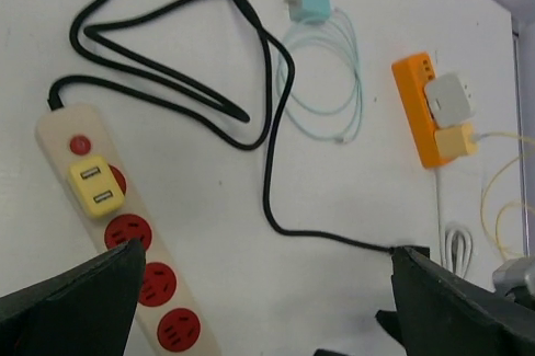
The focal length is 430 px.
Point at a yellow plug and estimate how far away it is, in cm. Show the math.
Pixel: (92, 181)
Edge pixels: (81, 160), (109, 212)
Size in the image = sqrt((109 - 81)**2 + (212 - 160)**2) = 59 px
True size ~ 4.0 cm
Depth = focal length * true size / size in the image = 430 * 4.0 / 59 = 29.2 cm
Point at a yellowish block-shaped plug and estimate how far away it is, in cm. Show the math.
Pixel: (455, 142)
Edge pixels: (438, 146), (472, 137)
Size in the image = sqrt((472 - 438)**2 + (146 - 137)**2) = 35 px
True size ~ 4.4 cm
Depth = focal length * true size / size in the image = 430 * 4.4 / 35 = 54.1 cm
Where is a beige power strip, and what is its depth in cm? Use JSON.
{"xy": [72, 134], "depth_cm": 33.1}
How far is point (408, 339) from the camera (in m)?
0.13
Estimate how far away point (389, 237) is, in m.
0.56
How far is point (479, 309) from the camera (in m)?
0.09
